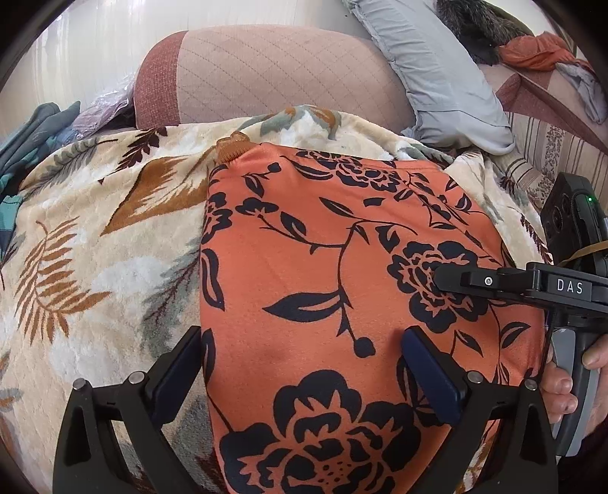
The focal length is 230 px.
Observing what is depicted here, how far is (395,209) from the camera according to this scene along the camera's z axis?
0.551ft

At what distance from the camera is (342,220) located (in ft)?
0.479

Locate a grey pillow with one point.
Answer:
[437, 76]

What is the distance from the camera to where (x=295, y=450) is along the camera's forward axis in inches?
2.64

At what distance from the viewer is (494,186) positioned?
33.0 cm

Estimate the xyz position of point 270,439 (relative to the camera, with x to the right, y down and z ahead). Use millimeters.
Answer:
(-12, 67, 68)

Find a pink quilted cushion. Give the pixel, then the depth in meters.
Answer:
[266, 76], 0.299 meters

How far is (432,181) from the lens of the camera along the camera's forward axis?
204 millimetres

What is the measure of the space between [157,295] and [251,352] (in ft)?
0.318

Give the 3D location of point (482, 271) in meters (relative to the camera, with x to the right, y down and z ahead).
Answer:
(0.107, 0.006, 0.108)

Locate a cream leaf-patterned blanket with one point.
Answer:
(95, 266)

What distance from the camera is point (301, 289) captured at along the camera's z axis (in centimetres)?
10.5

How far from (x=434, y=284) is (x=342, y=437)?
10.3cm

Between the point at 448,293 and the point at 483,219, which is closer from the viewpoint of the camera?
the point at 448,293

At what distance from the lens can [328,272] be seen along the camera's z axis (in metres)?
0.114

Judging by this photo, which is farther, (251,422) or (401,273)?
(401,273)

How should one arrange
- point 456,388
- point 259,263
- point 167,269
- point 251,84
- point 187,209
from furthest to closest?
point 251,84
point 187,209
point 167,269
point 259,263
point 456,388

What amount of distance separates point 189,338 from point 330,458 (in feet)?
0.256

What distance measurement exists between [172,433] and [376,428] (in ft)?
0.357

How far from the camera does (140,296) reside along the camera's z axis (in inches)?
5.33
